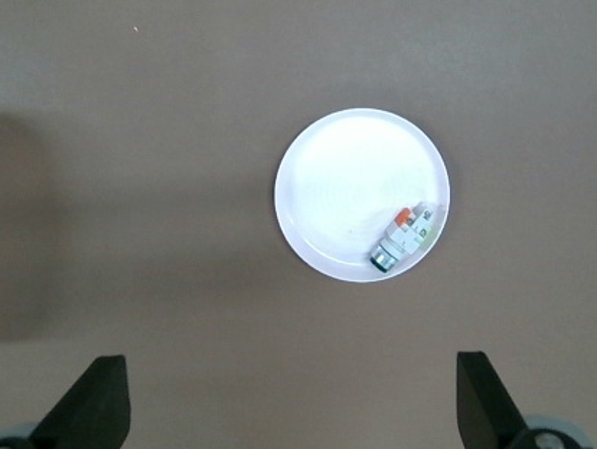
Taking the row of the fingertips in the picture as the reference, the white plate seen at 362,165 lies above it.
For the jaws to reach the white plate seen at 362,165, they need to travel 5 cm right, 0 cm up and 44 cm forward.
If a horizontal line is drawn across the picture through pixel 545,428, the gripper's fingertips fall above it.
